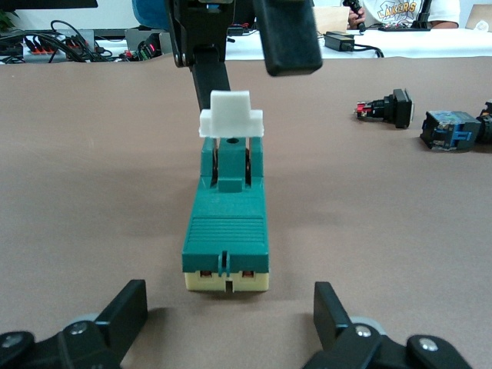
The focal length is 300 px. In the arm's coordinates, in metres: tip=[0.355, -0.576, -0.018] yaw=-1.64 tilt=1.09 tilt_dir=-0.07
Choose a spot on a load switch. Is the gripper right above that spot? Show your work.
Load switch: pixel (226, 231)
Going straight down, the gripper lands at: (229, 300)
Offset right in the image ≈ -0.001 m
Offset up in the image ≈ 0.015 m
Image right, in the arm's axes = (cos(yaw), sin(yaw)) = (cos(-1.64), sin(-1.64)) = (-0.069, -0.998)
Image up, in the arm's axes = (-sin(yaw), cos(yaw)) = (0.998, -0.069)
Move = offset right · image right + offset up · image up = -0.001 · (-0.069, -0.998) + 0.015 · (0.998, -0.069) = (0.015, 0.000) m
Goal = tip + move = (0.355, -0.576) + (0.015, 0.000) = (0.370, -0.576) m
Distance to move = √(0.015² + 0.000²) = 0.015 m
Lined up (within 0.02 m)? 0.015 < 0.02, so yes
